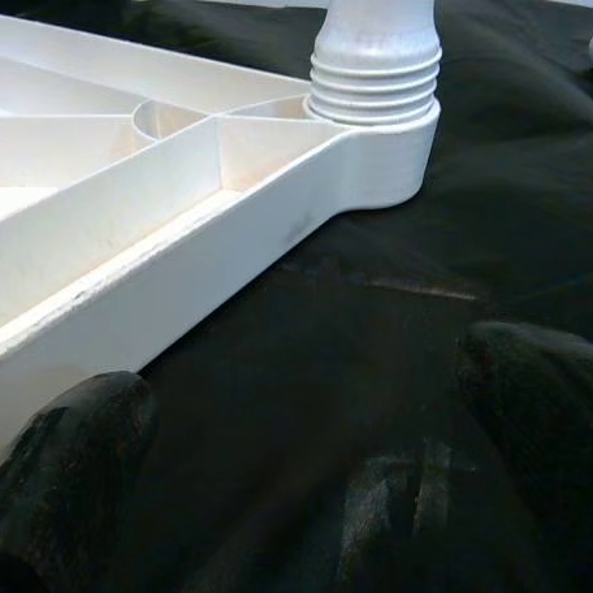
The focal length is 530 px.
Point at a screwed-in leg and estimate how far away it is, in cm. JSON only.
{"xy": [372, 59], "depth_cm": 18.3}
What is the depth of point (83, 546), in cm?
6.8
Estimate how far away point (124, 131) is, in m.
0.212
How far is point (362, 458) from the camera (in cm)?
13.2
